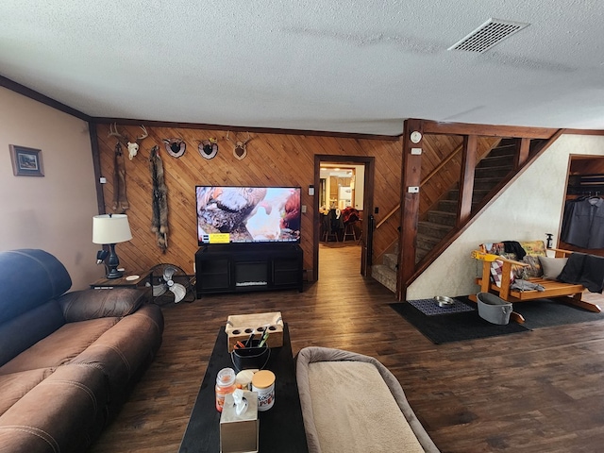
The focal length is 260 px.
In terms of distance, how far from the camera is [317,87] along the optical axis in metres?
2.29

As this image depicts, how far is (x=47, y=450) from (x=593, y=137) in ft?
21.6

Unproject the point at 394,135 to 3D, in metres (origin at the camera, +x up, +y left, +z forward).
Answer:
(1.51, -1.53, 4.27)

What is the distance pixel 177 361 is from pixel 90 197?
2.63 m

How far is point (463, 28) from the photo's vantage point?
1.45 metres

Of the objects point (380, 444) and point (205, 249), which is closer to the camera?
point (380, 444)

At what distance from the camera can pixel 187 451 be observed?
1000 mm

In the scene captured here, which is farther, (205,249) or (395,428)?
(205,249)

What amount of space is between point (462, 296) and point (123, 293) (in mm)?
4228

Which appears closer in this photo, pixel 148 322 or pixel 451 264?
pixel 148 322

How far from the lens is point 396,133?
163 inches

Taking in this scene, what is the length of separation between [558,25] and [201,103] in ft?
9.39

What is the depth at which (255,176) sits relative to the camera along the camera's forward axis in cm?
397

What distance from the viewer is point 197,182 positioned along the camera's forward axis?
151 inches

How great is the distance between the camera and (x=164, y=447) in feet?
4.89

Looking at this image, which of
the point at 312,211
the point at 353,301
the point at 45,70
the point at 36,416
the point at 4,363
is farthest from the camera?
the point at 312,211

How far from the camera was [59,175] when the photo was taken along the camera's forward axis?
2912mm

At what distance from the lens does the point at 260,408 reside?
3.89ft

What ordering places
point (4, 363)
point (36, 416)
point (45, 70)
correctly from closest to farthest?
point (36, 416)
point (4, 363)
point (45, 70)

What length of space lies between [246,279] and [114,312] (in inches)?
69.1

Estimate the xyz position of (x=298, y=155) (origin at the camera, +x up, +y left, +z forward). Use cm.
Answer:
(112, 5, 404)

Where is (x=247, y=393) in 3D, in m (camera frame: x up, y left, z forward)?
(-0.71, 0.23, 1.10)

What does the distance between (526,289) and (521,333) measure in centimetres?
66
